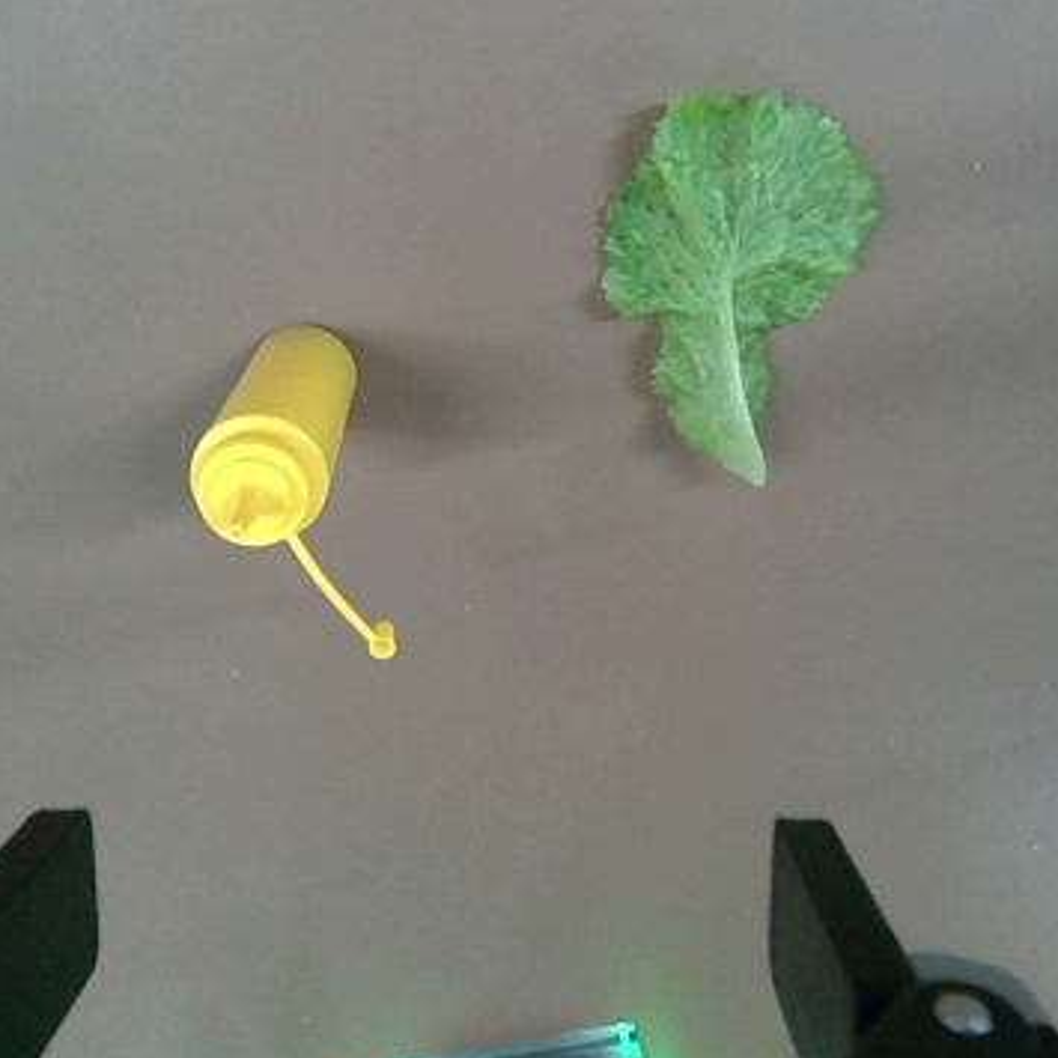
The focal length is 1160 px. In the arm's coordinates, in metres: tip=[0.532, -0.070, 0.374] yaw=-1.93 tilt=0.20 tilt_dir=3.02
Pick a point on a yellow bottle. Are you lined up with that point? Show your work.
Yellow bottle: at (269, 448)
Where the gripper would land: (446, 305)
Gap right in the image ~ -0.060 m
Gap up in the image ~ -0.017 m
Image right, in the arm's axes = (cos(yaw), sin(yaw)) = (cos(-1.93), sin(-1.93)) = (-0.352, -0.936)
Image up, in the arm's axes = (-sin(yaw), cos(yaw)) = (0.936, -0.352)
Move = gap right * image right + gap up * image up = -0.060 * (-0.352, -0.936) + (-0.017) * (0.936, -0.352) = (0.005, 0.062) m
New position = tip + move = (0.532, -0.070) + (0.005, 0.062) = (0.537, -0.008) m
Distance to move = sqrt(0.005**2 + 0.062**2) = 0.062 m
Lined up (within 0.02 m)? 0.062 >= 0.02, so no
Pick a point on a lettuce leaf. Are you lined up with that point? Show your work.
Lettuce leaf: at (740, 213)
Where the gripper would land: (446, 305)
Gap right in the image ~ 0.127 m
Gap up in the image ~ 0.042 m
Image right, in the arm's axes = (cos(yaw), sin(yaw)) = (cos(-1.93), sin(-1.93)) = (-0.352, -0.936)
Image up, in the arm's axes = (-sin(yaw), cos(yaw)) = (0.936, -0.352)
Move = gap right * image right + gap up * image up = 0.127 * (-0.352, -0.936) + 0.042 * (0.936, -0.352) = (-0.005, -0.134) m
New position = tip + move = (0.532, -0.070) + (-0.005, -0.134) = (0.527, -0.204) m
Distance to move = sqrt((-0.005)**2 + (-0.134)**2) = 0.134 m
Lined up (within 0.02 m)? 0.134 >= 0.02, so no
